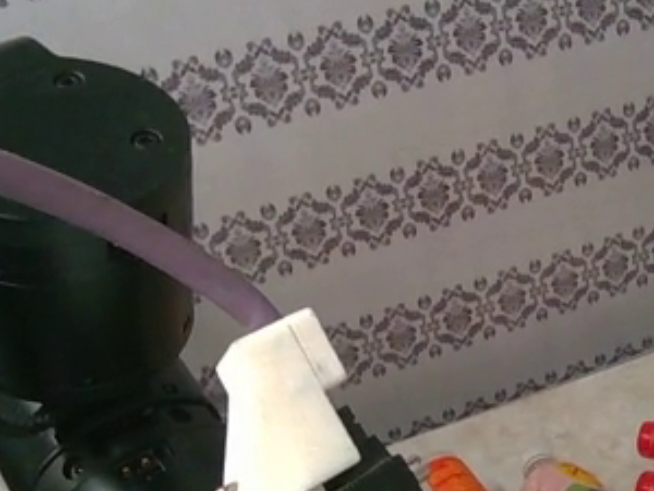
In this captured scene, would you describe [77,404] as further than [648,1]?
No

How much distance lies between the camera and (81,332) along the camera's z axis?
0.193 m

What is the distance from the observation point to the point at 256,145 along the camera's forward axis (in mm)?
744

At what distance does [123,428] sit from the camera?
0.223 metres

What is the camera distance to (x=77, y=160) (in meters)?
0.187

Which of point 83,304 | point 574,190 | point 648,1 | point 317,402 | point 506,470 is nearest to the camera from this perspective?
point 317,402

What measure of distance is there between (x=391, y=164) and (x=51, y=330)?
1.978 ft

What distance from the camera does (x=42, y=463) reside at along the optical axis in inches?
8.77

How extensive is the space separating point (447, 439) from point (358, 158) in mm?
269

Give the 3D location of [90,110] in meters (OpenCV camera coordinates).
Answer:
(-0.051, -0.029, 0.200)

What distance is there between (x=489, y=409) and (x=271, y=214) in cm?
32.0

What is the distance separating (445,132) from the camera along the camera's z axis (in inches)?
30.56

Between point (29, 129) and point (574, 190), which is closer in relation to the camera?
point (29, 129)

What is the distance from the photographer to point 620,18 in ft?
2.537

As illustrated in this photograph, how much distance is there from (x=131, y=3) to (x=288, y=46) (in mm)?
122

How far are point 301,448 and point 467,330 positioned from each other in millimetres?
723

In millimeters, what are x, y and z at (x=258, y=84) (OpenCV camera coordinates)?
(-53, -130, 727)

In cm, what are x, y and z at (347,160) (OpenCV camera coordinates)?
(2.0, -7.4, 76.6)

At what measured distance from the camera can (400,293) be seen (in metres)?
0.820

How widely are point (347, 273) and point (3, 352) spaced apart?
0.612m

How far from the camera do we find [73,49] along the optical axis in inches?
27.20

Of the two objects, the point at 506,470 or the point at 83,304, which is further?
the point at 506,470

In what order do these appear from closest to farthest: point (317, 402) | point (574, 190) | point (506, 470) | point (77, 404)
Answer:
point (317, 402), point (77, 404), point (506, 470), point (574, 190)
